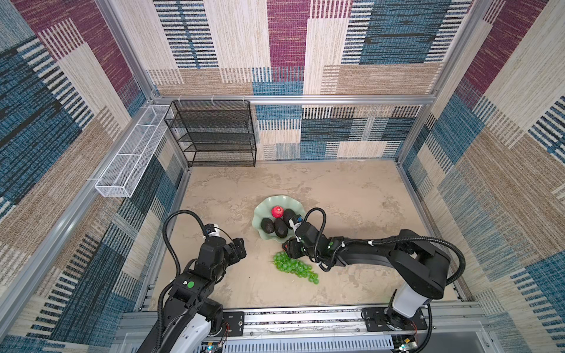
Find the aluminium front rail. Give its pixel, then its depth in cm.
(335, 330), 73.9 cm
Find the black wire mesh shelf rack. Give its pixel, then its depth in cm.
(209, 133), 112.7 cm
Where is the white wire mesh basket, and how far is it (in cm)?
(119, 179), 71.4 cm
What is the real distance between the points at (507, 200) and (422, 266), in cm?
44.3
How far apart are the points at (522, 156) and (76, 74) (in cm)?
125.4
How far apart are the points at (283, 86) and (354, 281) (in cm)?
82.9
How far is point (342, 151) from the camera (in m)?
1.234
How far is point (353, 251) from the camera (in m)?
0.587
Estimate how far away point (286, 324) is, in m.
0.758
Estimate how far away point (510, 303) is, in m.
0.678
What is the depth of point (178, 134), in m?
1.115
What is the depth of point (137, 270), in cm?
85.5
